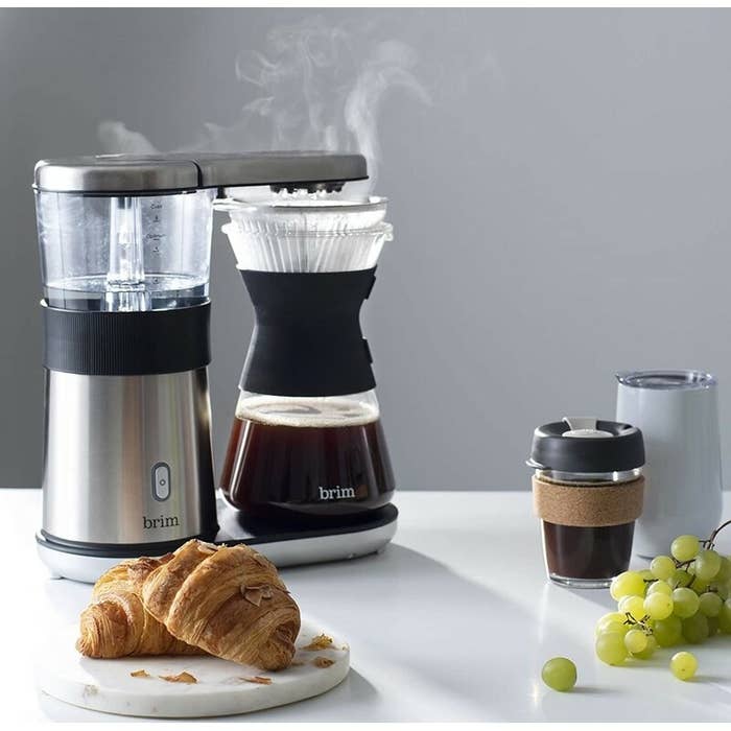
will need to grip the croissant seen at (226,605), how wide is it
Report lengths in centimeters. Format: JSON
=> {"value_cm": 7.8}
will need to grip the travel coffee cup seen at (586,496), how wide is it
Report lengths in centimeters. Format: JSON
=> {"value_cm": 8.7}
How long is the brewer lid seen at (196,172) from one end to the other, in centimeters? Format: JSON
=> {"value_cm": 27.0}
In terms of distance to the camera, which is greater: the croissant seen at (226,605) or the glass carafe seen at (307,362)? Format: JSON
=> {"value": "glass carafe"}
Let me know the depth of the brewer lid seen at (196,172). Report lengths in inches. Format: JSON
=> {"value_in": 66.2}
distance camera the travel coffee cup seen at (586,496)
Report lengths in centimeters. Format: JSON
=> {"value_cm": 163.9}
